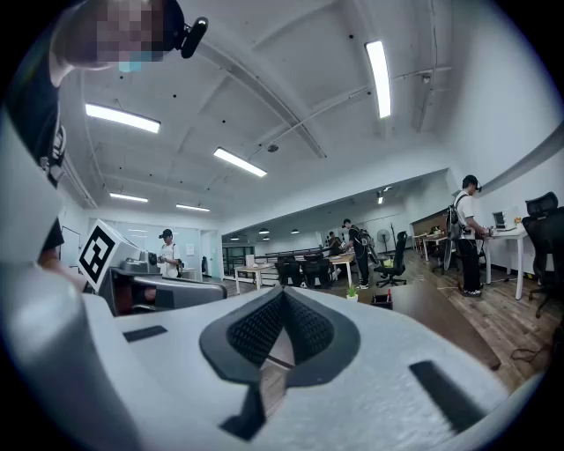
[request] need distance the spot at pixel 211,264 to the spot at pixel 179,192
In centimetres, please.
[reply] roughly 367 cm
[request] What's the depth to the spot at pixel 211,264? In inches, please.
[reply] roughly 232 in
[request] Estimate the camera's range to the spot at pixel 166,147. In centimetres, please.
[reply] roughly 246 cm
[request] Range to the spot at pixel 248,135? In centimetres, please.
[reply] roughly 265 cm
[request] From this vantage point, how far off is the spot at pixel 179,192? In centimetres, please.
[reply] roughly 478 cm
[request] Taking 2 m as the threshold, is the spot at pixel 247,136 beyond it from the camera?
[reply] yes
